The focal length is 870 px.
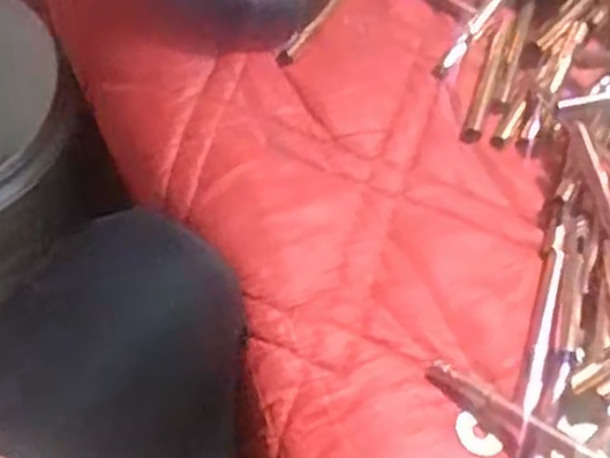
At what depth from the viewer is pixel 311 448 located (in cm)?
38.8

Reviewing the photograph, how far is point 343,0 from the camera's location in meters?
0.528

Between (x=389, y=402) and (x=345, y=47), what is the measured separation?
213mm

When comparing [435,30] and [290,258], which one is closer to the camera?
[290,258]

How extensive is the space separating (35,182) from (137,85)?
220 millimetres

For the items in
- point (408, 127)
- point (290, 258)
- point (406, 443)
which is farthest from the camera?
point (408, 127)

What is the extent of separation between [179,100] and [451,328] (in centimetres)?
19.5

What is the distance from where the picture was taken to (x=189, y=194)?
45.1 centimetres

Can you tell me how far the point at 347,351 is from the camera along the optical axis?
1.351 feet

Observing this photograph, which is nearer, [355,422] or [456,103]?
[355,422]

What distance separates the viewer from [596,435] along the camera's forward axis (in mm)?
390

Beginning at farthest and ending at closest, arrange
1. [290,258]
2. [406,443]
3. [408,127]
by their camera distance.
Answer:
[408,127], [290,258], [406,443]

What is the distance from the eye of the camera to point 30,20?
83.3cm

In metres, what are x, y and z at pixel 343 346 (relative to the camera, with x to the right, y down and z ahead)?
(0.018, 0.055, 0.413)

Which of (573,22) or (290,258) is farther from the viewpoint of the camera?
(573,22)

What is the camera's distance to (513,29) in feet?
1.712

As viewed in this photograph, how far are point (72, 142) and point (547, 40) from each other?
350 mm

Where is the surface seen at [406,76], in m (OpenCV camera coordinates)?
(0.058, -0.088, 0.503)

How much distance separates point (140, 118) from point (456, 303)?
20.2 centimetres

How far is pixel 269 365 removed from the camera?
403 mm

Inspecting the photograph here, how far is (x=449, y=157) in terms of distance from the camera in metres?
0.485

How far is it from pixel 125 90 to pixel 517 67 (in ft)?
0.747

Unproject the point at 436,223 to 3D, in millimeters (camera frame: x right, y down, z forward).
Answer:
(69, -3, 464)
